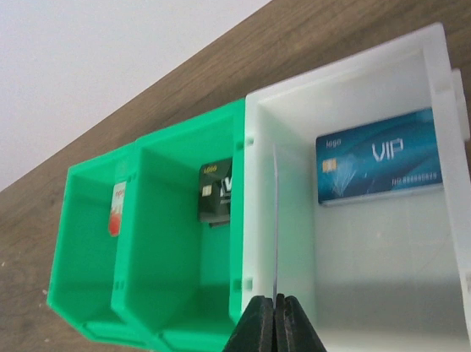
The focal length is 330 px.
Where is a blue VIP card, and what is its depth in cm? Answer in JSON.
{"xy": [384, 158], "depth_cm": 22.6}
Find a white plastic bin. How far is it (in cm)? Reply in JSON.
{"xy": [386, 274], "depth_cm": 22.1}
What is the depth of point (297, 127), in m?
0.240
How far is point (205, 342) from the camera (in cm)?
24.0
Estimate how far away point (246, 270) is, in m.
0.190
